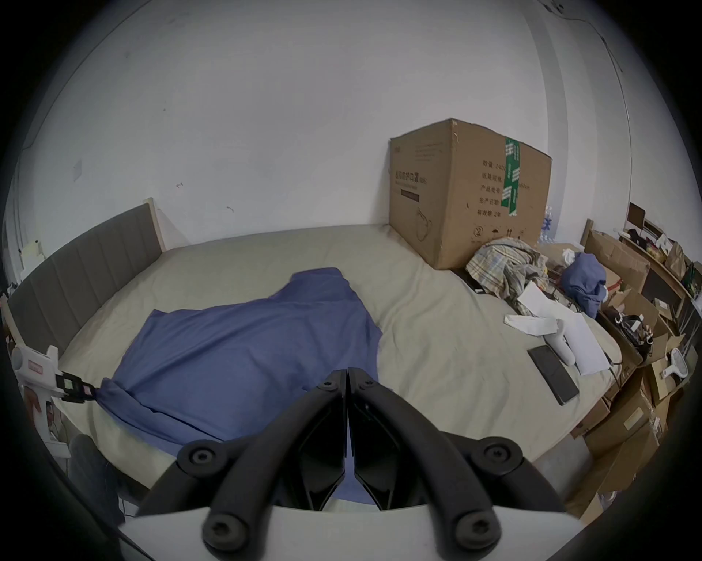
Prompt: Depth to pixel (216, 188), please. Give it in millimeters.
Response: 941 mm

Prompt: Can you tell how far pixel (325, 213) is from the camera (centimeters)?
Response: 111.4 cm

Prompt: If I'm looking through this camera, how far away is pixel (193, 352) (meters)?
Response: 0.348 m

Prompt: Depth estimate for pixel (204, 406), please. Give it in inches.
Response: 9.9 in

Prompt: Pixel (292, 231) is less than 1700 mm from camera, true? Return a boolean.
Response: true

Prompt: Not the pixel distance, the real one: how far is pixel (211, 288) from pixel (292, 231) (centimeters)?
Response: 58.2 cm

